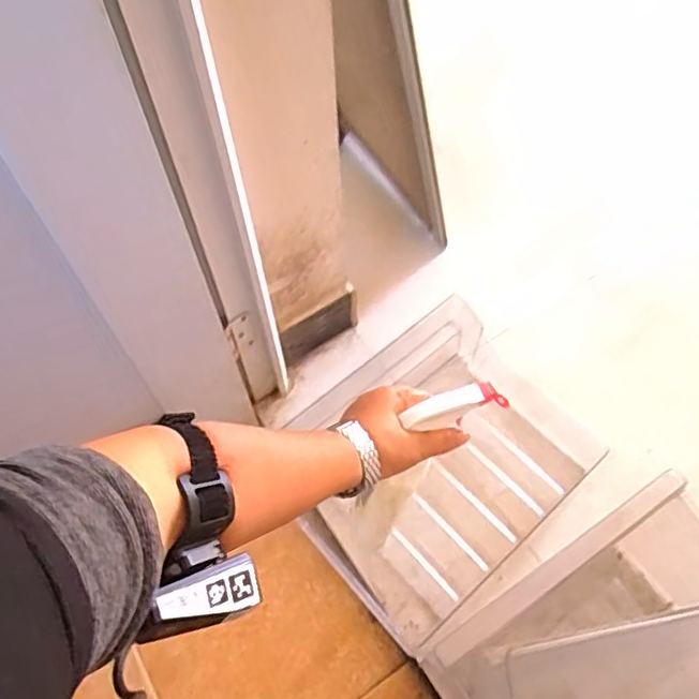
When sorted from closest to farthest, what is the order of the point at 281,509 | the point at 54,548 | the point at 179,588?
the point at 54,548, the point at 179,588, the point at 281,509

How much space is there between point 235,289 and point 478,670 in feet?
1.727

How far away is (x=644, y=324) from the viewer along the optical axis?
1.054 meters

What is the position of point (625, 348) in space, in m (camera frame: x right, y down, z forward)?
(0.464, -0.001, 1.026)

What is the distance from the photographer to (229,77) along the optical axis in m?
0.627

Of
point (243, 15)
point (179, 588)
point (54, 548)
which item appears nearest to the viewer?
point (54, 548)

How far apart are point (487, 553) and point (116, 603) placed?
27.47 inches

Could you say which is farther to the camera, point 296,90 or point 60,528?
point 296,90

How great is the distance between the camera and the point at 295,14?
61.2 cm

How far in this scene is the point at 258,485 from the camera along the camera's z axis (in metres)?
0.387

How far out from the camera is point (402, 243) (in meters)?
1.132

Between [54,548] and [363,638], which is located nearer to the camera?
[54,548]

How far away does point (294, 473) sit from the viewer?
420 mm

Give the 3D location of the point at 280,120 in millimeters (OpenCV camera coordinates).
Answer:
(-77, -256, 683)

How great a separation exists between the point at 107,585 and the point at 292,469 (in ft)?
0.594

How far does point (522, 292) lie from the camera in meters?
1.073

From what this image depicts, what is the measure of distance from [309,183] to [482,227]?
471 mm

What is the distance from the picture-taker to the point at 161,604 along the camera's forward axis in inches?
12.68

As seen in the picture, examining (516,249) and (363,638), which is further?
(516,249)

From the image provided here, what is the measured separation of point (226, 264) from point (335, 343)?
364mm

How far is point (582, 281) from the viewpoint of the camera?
1.090m

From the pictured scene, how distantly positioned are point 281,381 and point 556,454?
0.437 m

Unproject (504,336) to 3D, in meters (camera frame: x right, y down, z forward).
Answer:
(0.264, -0.023, 1.041)
